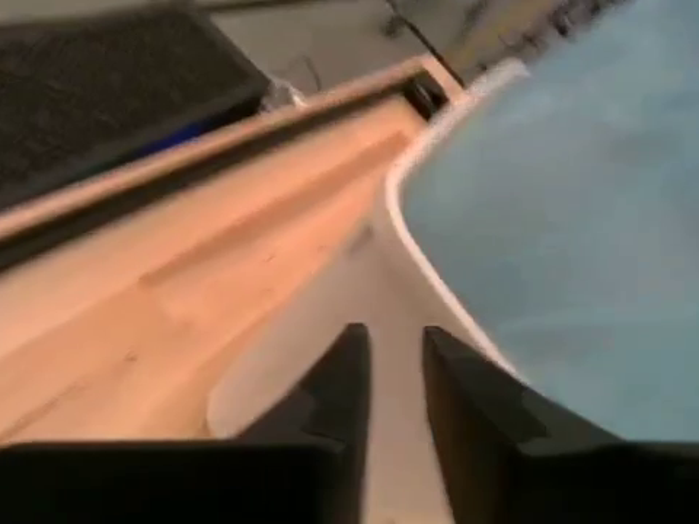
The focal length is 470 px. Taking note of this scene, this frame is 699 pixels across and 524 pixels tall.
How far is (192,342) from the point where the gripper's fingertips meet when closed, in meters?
0.318

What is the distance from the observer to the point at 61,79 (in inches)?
26.55

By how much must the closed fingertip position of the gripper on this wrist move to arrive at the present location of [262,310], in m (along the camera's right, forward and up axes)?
(-0.093, 0.328, -0.025)

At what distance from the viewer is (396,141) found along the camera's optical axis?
0.677m

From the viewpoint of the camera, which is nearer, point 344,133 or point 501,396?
point 501,396

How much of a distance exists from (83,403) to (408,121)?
571 mm

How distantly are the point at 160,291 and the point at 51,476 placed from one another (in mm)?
385

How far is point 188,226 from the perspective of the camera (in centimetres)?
43.9

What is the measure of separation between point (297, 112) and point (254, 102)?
340 millimetres

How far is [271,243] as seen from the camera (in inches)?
18.85

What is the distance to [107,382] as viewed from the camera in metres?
0.343

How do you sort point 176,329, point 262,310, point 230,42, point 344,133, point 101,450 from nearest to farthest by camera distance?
point 101,450 < point 176,329 < point 262,310 < point 344,133 < point 230,42

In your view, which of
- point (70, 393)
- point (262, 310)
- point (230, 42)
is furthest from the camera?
point (230, 42)

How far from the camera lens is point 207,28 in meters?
0.889

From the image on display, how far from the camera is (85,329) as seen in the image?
35.3 centimetres

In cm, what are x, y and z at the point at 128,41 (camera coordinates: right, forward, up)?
(-35.8, 77.3, 35.8)

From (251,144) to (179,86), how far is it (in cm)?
35.6

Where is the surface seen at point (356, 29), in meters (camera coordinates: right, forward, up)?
(0.033, 2.312, 1.138)

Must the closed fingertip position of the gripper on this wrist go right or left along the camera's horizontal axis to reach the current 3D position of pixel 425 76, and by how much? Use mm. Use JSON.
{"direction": "right", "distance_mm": 115}

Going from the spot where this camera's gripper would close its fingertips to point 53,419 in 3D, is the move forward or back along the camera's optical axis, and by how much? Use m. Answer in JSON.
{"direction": "forward", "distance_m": 0.206}

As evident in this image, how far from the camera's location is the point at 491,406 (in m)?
0.068

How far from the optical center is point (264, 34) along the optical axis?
1908 mm

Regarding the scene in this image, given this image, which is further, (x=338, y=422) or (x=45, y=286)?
(x=45, y=286)

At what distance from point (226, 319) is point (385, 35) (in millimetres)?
2375

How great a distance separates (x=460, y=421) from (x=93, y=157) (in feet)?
2.273

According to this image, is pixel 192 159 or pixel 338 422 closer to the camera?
pixel 338 422

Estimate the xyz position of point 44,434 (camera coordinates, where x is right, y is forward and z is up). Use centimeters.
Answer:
(-19.9, 30.9, -11.3)
